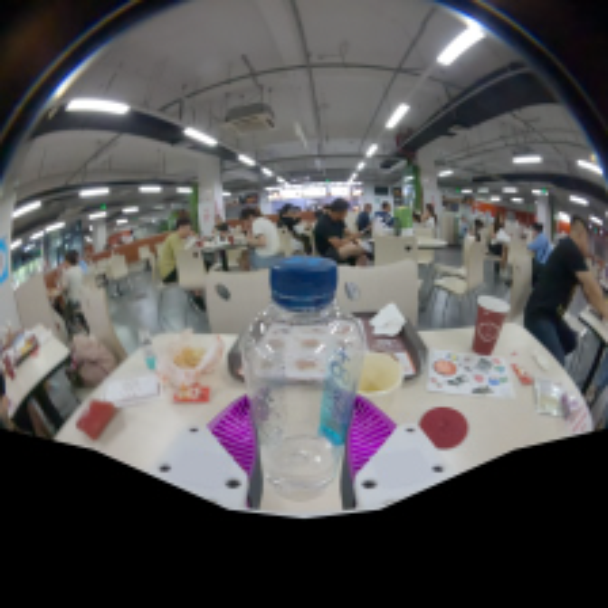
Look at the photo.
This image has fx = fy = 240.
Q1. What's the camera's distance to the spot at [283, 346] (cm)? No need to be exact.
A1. Maybe 9 centimetres.

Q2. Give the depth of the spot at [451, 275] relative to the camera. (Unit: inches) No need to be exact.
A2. About 87 inches from the camera.

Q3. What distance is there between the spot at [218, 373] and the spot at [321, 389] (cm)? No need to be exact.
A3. About 45 centimetres.

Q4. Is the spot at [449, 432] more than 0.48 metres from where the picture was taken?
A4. No

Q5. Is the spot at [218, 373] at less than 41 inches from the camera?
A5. Yes

